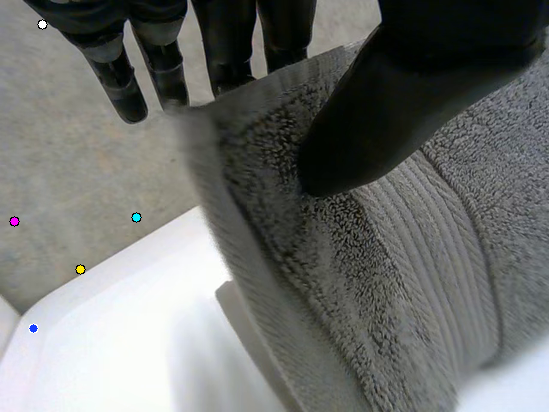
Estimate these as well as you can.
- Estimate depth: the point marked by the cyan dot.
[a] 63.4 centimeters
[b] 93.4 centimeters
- a
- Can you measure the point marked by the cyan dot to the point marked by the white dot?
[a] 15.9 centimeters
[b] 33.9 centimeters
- b
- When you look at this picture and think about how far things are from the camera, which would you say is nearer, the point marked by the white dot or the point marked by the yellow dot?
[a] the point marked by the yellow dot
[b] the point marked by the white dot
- b
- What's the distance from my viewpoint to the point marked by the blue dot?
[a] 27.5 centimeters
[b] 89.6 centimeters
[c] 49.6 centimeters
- c
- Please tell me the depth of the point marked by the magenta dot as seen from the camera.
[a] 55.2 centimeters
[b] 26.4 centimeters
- a
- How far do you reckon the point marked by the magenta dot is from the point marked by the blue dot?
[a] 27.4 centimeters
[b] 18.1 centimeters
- b
